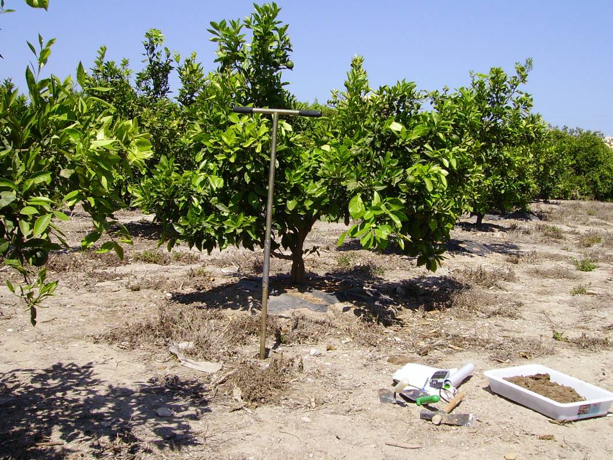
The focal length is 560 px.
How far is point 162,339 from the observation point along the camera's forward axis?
6324 millimetres

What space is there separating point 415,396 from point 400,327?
2218 mm

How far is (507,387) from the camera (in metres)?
5.10

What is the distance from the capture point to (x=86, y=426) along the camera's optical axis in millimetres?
4300

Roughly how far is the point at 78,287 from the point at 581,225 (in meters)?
16.5

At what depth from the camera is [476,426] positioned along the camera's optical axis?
466 cm

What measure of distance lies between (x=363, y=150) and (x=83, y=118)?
14.8 feet

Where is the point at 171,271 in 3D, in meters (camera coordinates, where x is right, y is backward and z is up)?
(-2.34, -9.78, -0.72)

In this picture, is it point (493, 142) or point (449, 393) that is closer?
point (449, 393)

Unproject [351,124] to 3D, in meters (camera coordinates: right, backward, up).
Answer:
(0.59, -7.32, 1.39)

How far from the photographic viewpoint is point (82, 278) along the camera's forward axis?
29.7 ft

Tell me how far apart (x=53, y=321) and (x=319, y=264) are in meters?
5.20

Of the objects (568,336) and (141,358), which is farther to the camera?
(568,336)

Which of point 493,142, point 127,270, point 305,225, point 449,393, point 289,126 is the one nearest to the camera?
point 449,393

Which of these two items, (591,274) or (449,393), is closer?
(449,393)

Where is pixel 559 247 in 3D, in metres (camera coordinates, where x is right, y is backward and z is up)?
(6.56, -14.31, -0.44)

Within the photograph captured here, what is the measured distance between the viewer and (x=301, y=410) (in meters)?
4.88

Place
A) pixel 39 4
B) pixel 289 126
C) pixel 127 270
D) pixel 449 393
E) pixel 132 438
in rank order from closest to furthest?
pixel 39 4 → pixel 132 438 → pixel 449 393 → pixel 289 126 → pixel 127 270

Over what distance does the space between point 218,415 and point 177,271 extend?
5.38 m

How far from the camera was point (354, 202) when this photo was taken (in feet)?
20.2

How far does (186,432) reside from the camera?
4.36m

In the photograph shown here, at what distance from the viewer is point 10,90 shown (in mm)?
2792

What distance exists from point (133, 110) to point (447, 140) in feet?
27.5
